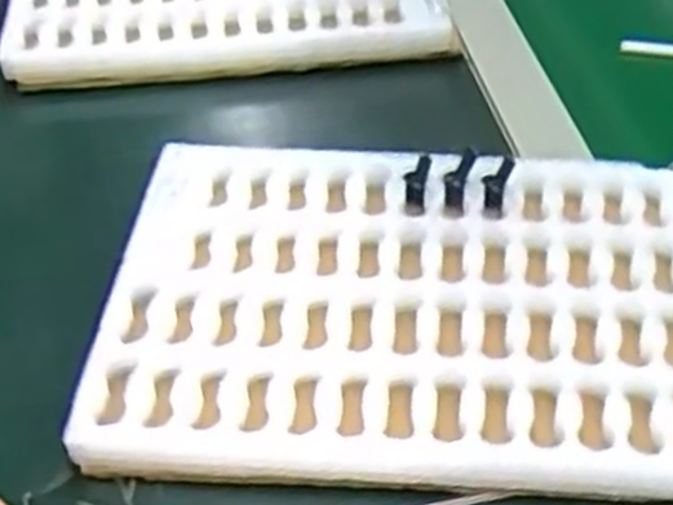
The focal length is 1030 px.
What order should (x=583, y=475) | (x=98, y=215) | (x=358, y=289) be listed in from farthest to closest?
(x=98, y=215) > (x=358, y=289) > (x=583, y=475)

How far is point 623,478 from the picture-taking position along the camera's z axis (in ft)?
1.361

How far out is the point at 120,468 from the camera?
0.434m

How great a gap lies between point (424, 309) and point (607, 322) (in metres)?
0.084

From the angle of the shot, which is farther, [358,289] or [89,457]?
[358,289]

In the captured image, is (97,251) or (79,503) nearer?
(79,503)

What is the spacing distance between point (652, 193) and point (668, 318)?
0.273 ft

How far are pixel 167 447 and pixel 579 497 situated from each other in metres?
0.171

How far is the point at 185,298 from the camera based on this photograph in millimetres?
485

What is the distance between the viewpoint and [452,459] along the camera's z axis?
1.380 ft

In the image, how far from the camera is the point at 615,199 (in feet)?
1.735

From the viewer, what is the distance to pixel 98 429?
431 millimetres

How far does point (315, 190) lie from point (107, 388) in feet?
0.491

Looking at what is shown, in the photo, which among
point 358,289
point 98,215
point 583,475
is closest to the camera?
point 583,475

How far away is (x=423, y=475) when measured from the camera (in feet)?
1.386

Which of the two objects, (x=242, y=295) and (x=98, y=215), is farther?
(x=98, y=215)

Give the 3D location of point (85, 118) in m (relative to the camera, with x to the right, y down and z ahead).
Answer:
(-0.152, -0.082, 0.638)

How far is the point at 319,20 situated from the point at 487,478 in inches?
13.54

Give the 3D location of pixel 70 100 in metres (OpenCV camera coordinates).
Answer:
(-0.159, -0.092, 0.632)

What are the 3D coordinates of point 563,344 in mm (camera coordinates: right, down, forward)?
(102, 41, 460)

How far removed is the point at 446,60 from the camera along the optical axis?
642mm

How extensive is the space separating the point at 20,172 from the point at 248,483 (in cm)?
29.9

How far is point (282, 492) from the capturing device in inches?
17.09
